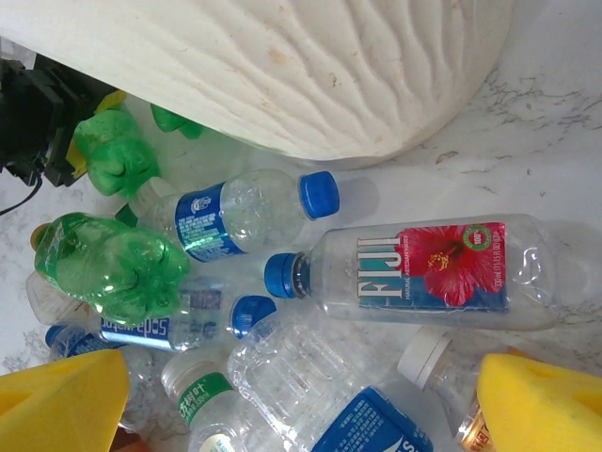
Measured left/right from the fingertips, the Pocari Sweat bottle at pixel (251, 212) sits 35 millimeters to the left.
Measured left/right from the fingertips, the crushed green bottle at pixel (122, 268) sits 108 millimeters to the left.
The Pocari Sweat bottle at pixel (251, 212) lies at roughly 248 millimeters from the camera.
